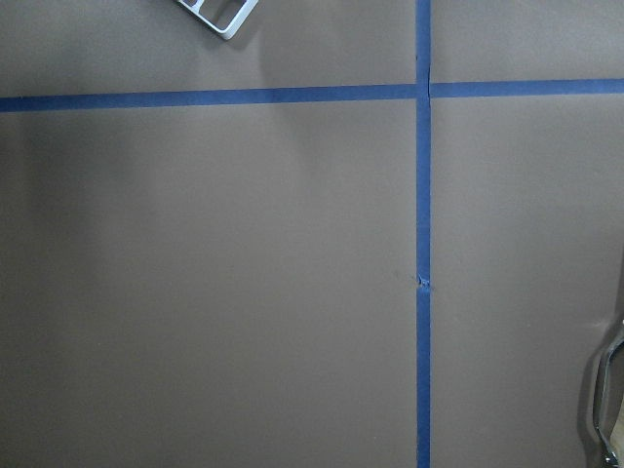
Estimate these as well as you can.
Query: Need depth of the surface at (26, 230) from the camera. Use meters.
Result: It's 0.327 m away.
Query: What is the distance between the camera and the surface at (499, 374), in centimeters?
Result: Around 32.9 cm.
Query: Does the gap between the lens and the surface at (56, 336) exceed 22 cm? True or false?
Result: true
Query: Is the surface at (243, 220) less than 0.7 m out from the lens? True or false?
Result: true
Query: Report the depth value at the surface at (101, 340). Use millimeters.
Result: 334 mm.
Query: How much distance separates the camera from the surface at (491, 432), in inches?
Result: 13.1 in from the camera.
